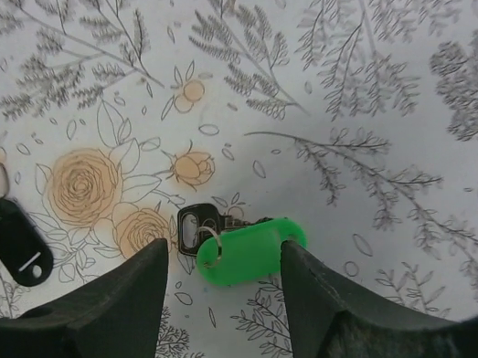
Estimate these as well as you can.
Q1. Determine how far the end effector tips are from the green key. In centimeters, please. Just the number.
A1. 1.0

